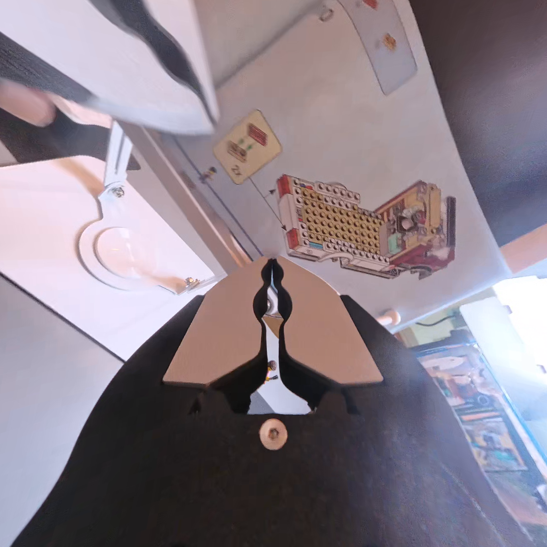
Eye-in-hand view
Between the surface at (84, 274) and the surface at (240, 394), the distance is 22cm.
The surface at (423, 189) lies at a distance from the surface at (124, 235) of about 28cm.
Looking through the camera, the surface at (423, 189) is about 13cm away.
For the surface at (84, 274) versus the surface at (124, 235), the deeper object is the surface at (124, 235).
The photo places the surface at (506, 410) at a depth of 29cm.
